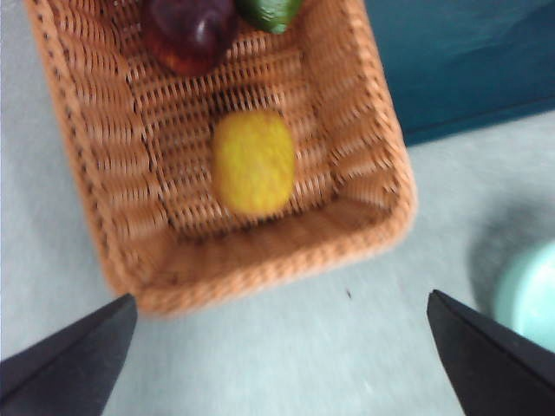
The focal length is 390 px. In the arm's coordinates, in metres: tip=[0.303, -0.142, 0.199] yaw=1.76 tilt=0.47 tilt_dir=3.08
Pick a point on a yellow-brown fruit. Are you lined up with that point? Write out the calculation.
Yellow-brown fruit: at (253, 162)
Where the gripper would land: (262, 276)
Gap right in the image ~ -0.005 m
Gap up in the image ~ 0.070 m
Image right, in the arm's axes = (cos(yaw), sin(yaw)) = (cos(1.76), sin(1.76)) = (-0.188, 0.982)
Image up, in the arm's axes = (-sin(yaw), cos(yaw)) = (-0.982, -0.188)
Move = gap right * image right + gap up * image up = -0.005 * (-0.188, 0.982) + 0.070 * (-0.982, -0.188) = (-0.068, -0.018) m
Target = tip + move = (0.303, -0.142) + (-0.068, -0.018) = (0.235, -0.160) m
Distance to move = sqrt((-0.068)**2 + (-0.018)**2) = 0.070 m
Lined up (within 0.02 m)? 0.070 >= 0.02, so no
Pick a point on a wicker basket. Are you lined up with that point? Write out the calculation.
Wicker basket: at (113, 172)
Where the gripper would land: (262, 276)
Gap right in the image ~ -0.091 m
Gap up in the image ~ 0.064 m
Image right, in the arm's axes = (cos(yaw), sin(yaw)) = (cos(1.76), sin(1.76)) = (-0.188, 0.982)
Image up, in the arm's axes = (-sin(yaw), cos(yaw)) = (-0.982, -0.188)
Move = gap right * image right + gap up * image up = -0.091 * (-0.188, 0.982) + 0.064 * (-0.982, -0.188) = (-0.046, -0.101) m
Target = tip + move = (0.303, -0.142) + (-0.046, -0.101) = (0.257, -0.243) m
Distance to move = sqrt((-0.046)**2 + (-0.101)**2) = 0.111 m
Lined up (within 0.02 m)? 0.111 >= 0.02, so no
